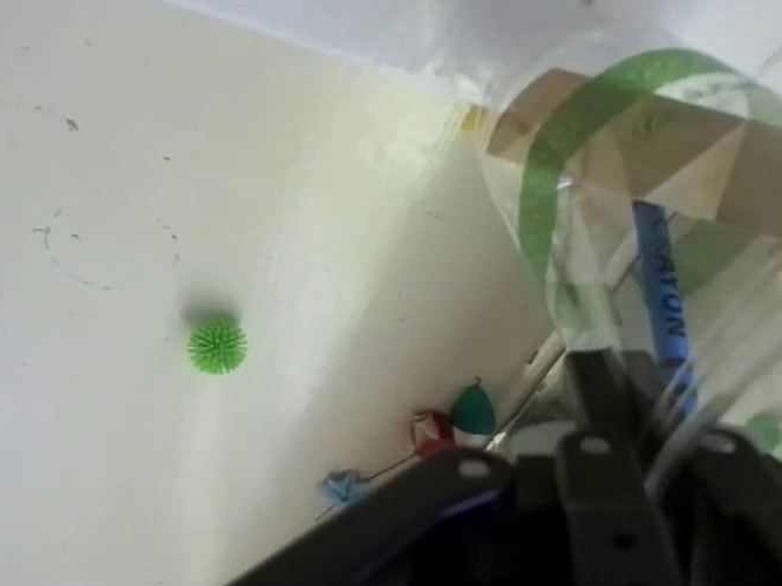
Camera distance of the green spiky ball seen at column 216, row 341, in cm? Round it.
57
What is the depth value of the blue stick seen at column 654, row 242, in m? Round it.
0.17
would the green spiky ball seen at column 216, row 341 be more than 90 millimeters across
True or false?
False
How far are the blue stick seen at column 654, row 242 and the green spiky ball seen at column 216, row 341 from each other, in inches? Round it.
18
